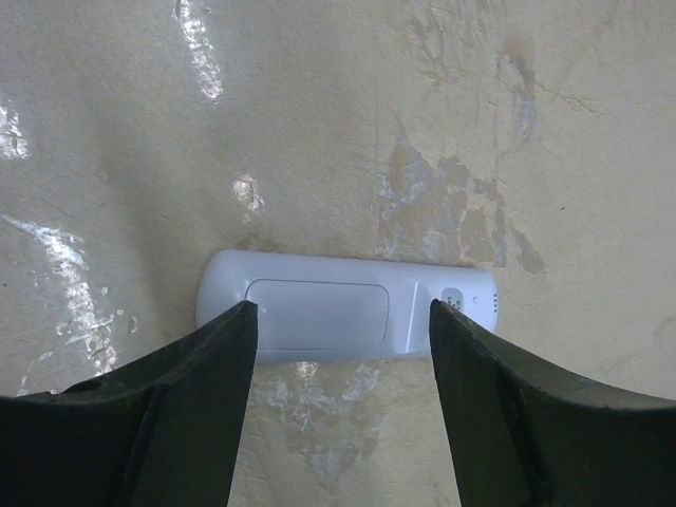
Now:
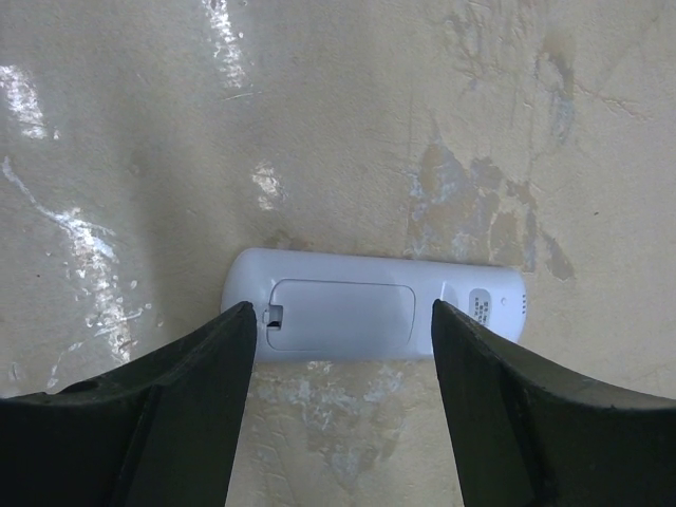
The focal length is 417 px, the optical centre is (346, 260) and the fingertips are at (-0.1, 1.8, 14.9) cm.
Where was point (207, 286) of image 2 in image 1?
[180, 291]
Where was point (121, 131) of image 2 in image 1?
[88, 138]
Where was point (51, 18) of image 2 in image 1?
[11, 27]
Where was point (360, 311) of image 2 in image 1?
[335, 311]
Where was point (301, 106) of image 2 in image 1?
[268, 110]
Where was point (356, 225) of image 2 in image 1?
[327, 226]
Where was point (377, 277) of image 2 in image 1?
[351, 277]
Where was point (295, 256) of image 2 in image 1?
[268, 257]
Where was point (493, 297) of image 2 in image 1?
[465, 296]
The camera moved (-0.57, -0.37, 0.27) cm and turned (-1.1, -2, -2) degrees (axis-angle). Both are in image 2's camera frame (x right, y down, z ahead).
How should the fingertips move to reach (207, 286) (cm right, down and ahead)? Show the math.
Same point in image 1: (180, 291)
Lens distortion: small, but there's too little parallax to triangulate reliably
Estimated depth ≈ 16.6 cm
Right of the camera = (x − centre x) × depth / focal length = (207 − 346) × 16.6 / 417 = -5.5 cm
Down from the camera = (y − centre y) × depth / focal length = (286 − 260) × 16.6 / 417 = 1.0 cm
Offset = (right, down, depth) − fingertips = (-5.5, 1.0, 16.6) − (-0.1, 1.8, 14.9) = (-5.4, -0.8, 1.7) cm
Between the fingers? no
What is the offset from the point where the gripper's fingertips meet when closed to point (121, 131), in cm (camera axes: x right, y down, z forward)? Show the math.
Same point in image 1: (88, 138)
Lens distortion: small, but there's too little parallax to triangulate reliably
Estimated depth ≈ 14.8 cm
Right of the camera = (x − centre x) × depth / focal length = (121 − 346) × 14.8 / 417 = -8.0 cm
Down from the camera = (y − centre y) × depth / focal length = (131 − 260) × 14.8 / 417 = -4.6 cm
Offset = (right, down, depth) − fingertips = (-8.0, -4.6, 14.8) − (-0.1, 1.8, 14.9) = (-7.9, -6.4, -0.1) cm
Between the fingers? no
